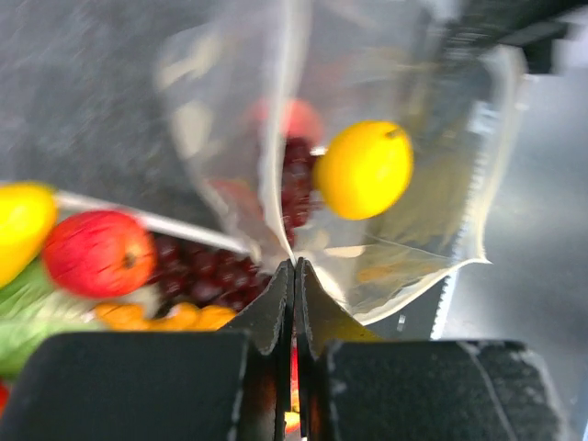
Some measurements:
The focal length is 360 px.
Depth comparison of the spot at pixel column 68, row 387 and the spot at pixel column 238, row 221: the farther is the spot at pixel column 238, row 221.
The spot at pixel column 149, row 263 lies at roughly 266 mm from the camera.
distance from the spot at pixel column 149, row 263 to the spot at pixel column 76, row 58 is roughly 220 mm
